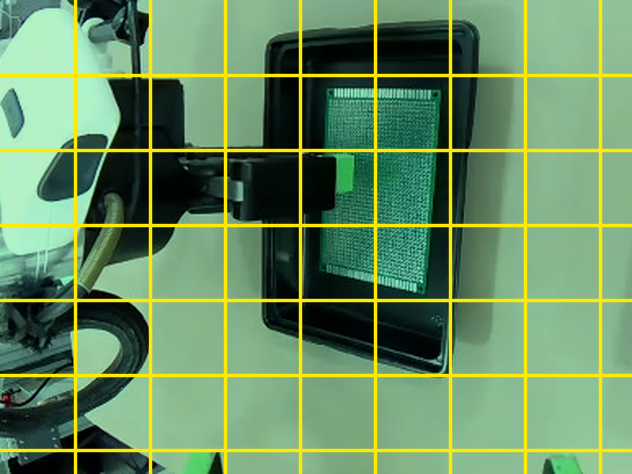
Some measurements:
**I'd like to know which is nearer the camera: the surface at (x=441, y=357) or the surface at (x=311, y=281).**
the surface at (x=441, y=357)

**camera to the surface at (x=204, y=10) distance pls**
43.3 cm

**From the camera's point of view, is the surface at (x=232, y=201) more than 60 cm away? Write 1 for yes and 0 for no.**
0

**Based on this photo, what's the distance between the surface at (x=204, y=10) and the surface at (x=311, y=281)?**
22.9 cm

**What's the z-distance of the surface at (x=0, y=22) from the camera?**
260.2 cm

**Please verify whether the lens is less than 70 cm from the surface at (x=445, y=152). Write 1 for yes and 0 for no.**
1

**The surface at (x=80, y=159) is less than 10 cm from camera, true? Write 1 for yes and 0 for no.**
0

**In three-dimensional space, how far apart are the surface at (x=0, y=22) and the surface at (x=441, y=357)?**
310.9 cm

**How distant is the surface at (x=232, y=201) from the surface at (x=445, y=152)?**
12.5 cm

